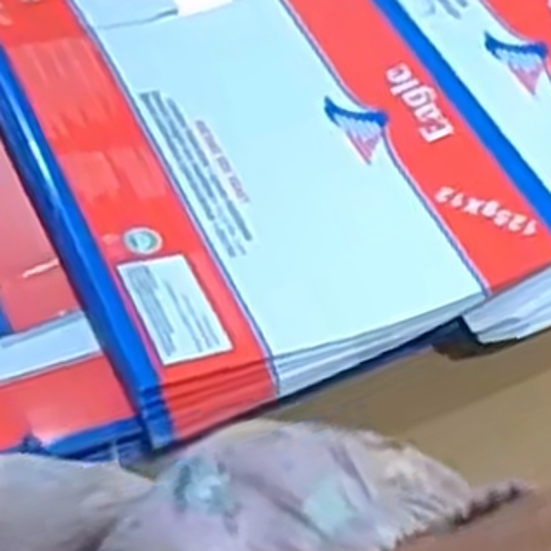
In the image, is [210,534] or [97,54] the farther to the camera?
[97,54]

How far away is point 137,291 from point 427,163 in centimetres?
15.2

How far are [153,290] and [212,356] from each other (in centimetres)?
4.4

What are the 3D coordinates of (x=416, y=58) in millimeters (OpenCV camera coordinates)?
(70, -108, 642)

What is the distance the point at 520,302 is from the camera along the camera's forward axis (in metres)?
0.556

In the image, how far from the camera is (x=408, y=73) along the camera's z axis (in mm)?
632

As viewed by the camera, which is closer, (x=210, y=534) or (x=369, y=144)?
(x=210, y=534)

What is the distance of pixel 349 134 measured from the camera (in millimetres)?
610

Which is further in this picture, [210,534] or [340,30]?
[340,30]

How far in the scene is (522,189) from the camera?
579 millimetres

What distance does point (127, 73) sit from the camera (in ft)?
2.131

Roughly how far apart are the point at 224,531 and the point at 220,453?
2.4 cm

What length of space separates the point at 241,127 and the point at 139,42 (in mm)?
83

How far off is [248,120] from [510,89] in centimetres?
12.9

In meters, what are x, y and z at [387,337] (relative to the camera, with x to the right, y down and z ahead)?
(0.047, 0.026, 0.540)

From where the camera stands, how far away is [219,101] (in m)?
0.634

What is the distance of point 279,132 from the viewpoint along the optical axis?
61.3cm

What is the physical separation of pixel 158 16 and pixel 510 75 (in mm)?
185

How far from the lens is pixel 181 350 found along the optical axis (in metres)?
0.515

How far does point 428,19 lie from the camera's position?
662mm

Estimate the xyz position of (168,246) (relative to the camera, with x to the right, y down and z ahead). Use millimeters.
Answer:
(-45, -12, 559)
